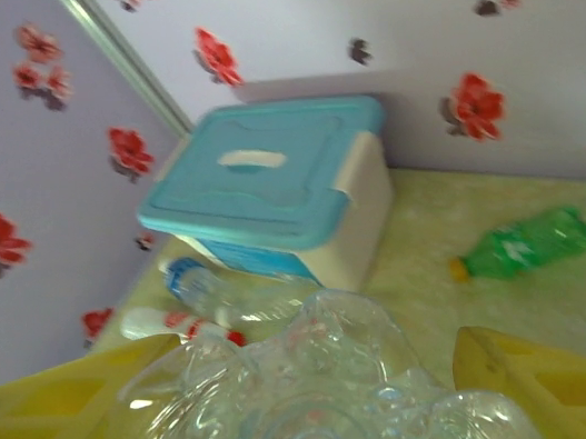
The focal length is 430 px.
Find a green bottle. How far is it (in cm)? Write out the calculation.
Pixel: (526, 245)
Endpoints: (511, 224), (528, 269)
Apparent size = √((528 - 511)² + (269 - 224)²) = 48 px
Actual size ≈ 5.3 cm
Depth = focal length × actual size / apparent size = 430 × 5.3 / 48 = 47.5 cm
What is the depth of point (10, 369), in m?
0.709
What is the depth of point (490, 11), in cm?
47.5
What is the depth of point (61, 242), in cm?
76.1
